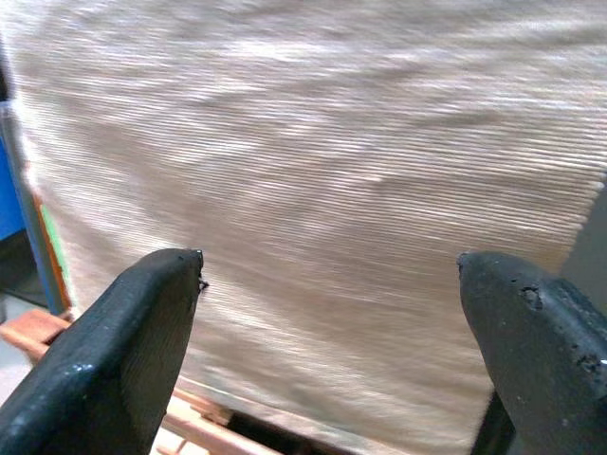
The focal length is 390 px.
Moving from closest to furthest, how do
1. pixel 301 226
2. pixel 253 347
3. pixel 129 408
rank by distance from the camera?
1. pixel 129 408
2. pixel 301 226
3. pixel 253 347

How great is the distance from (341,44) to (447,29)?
1.27 inches

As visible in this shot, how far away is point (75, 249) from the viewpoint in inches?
10.10

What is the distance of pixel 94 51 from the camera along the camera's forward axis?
177 mm

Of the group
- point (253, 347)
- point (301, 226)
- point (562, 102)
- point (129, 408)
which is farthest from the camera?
point (253, 347)

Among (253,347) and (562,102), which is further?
(253,347)

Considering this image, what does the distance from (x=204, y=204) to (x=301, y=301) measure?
0.066 m

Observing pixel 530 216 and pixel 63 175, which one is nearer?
pixel 530 216

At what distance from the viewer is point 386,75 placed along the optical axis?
12.3 cm

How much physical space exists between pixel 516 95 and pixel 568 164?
0.026 metres

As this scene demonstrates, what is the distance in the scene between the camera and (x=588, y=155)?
113 mm

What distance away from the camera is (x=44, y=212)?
25.0cm

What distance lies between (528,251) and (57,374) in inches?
5.41

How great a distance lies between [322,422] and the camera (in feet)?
0.714

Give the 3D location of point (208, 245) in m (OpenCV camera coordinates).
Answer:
(-0.048, 0.012, 0.197)

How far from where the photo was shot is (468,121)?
0.391ft

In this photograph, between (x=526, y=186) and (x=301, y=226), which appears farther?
(x=301, y=226)

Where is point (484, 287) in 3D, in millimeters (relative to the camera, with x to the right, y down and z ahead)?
(42, 15, 88)

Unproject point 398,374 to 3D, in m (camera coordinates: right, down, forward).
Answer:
(0.046, 0.071, 0.179)

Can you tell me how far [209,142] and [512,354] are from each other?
0.136m

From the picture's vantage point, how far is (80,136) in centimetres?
21.0

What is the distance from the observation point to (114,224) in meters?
0.225

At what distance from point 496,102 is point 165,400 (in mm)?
118
